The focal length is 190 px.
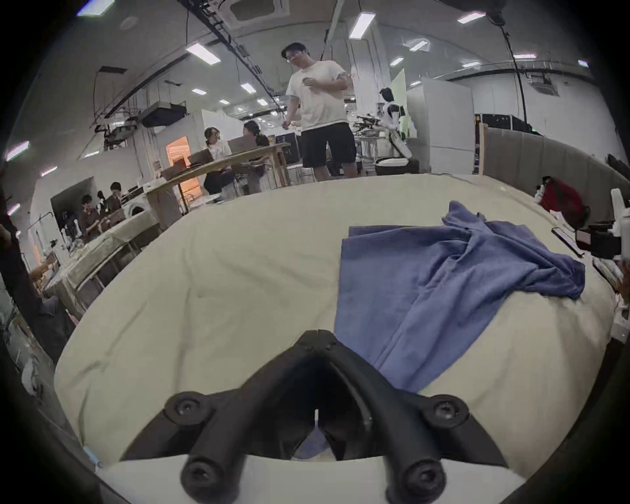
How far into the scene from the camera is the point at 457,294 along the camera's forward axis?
0.19m

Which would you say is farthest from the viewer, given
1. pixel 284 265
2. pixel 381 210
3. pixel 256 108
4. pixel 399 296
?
pixel 256 108

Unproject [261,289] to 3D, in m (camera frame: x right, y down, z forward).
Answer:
(-0.090, 0.061, 0.298)

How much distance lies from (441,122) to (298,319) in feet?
11.63

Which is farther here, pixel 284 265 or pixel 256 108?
pixel 256 108

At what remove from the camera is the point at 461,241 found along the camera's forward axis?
279 millimetres

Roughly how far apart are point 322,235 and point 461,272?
11.61 inches

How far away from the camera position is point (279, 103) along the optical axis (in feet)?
20.28

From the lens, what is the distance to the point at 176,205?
2107 millimetres

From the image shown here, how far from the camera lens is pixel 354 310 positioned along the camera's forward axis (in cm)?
23.2

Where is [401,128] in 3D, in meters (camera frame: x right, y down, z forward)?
(1.391, -2.023, 2.414)

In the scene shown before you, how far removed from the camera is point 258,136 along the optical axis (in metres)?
1.87

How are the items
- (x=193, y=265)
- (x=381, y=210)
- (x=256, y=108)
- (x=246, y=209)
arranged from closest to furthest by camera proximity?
(x=193, y=265), (x=381, y=210), (x=246, y=209), (x=256, y=108)

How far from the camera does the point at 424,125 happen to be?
7.673 ft

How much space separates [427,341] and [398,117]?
3.08 m

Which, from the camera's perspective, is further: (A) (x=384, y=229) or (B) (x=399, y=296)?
(A) (x=384, y=229)

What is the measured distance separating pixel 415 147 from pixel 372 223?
3.55 metres

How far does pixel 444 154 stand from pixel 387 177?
8.750 ft

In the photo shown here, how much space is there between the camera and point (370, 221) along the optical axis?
455 millimetres

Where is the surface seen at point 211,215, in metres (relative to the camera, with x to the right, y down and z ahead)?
(-0.487, -0.174, 0.779)

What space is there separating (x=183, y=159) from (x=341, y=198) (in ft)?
24.89

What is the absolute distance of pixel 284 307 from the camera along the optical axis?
259 mm

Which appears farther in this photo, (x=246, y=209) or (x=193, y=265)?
(x=246, y=209)
